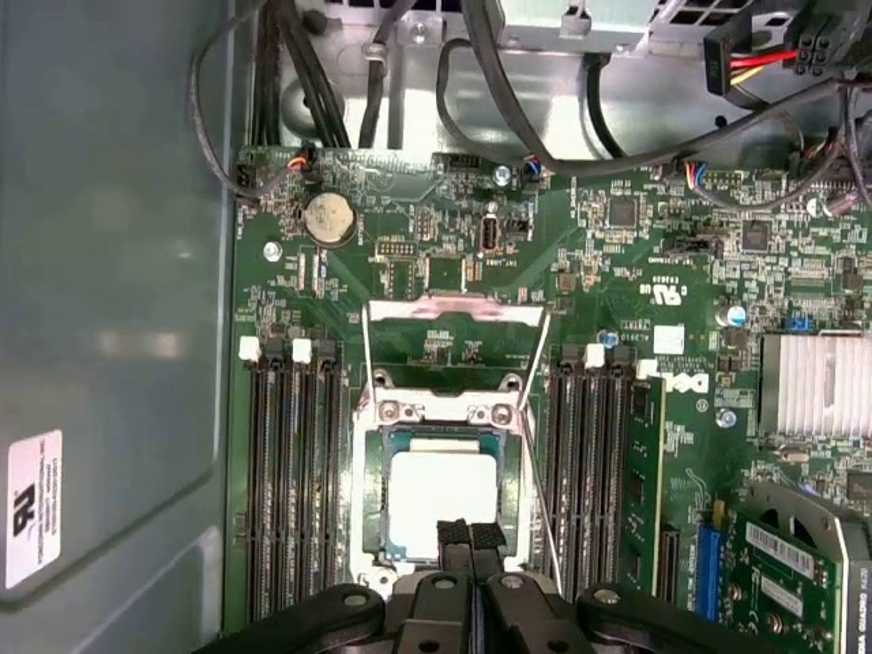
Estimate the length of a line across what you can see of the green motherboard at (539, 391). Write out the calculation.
Real span ≈ 22.5 cm
Edge pixels: (230, 391), (760, 391)
Span in the image = 760 - 230 = 530 px
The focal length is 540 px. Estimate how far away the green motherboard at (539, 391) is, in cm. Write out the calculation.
Depth = focal length * real span / span in the image = 540 * 22.5 / 530 = 22.9 cm
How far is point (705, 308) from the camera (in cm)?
22.9
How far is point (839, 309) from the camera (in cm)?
23.0
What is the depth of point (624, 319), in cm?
22.8
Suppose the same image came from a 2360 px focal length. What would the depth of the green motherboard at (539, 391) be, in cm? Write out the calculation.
Depth = focal length * real span / span in the image = 2360 * 22.5 / 530 = 100.2 cm
